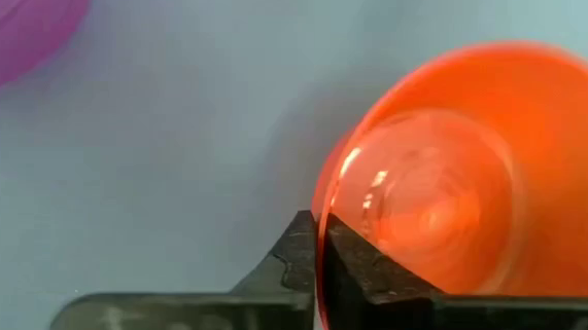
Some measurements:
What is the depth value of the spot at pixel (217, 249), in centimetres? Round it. 13 cm.
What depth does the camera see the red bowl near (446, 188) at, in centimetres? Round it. 15 cm.
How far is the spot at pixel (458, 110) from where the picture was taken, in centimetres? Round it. 15 cm.
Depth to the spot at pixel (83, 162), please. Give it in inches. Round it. 5 in.
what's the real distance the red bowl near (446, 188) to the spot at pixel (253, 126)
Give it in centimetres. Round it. 9 cm.
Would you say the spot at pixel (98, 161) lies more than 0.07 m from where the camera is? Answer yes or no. Yes.
